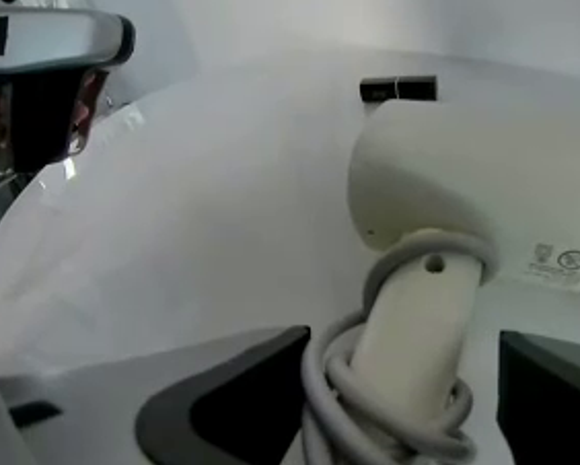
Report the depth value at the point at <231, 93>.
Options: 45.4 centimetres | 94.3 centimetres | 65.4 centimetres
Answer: 45.4 centimetres
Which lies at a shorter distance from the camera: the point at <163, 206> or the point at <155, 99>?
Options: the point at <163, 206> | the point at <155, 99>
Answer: the point at <163, 206>
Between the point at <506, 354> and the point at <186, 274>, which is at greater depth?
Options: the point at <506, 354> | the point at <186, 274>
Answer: the point at <186, 274>
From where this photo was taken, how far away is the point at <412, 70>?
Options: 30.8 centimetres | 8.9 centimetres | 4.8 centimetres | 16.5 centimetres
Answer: 30.8 centimetres
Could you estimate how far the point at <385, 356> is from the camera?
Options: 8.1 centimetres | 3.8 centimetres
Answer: 8.1 centimetres
